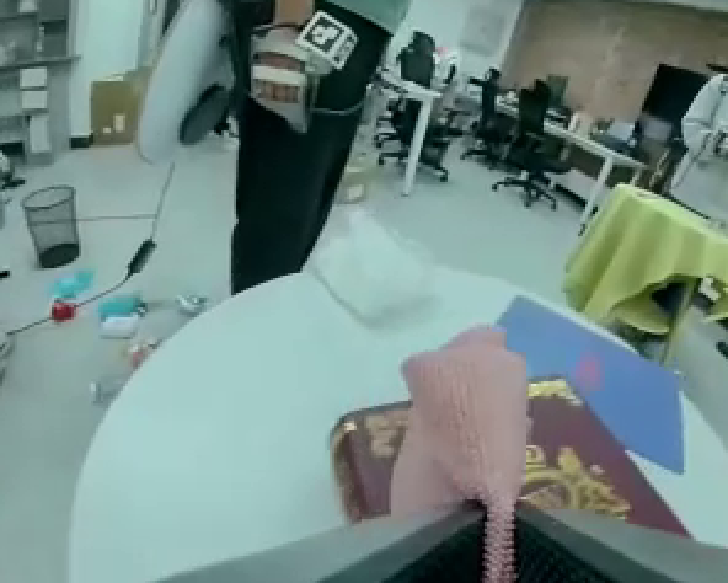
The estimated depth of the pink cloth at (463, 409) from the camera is 4 inches.
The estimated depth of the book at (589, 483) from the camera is 6 inches.
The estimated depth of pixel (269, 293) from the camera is 14 inches.
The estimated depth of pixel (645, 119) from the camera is 104 inches.
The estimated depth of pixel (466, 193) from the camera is 122 inches.
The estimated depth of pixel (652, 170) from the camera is 103 inches.
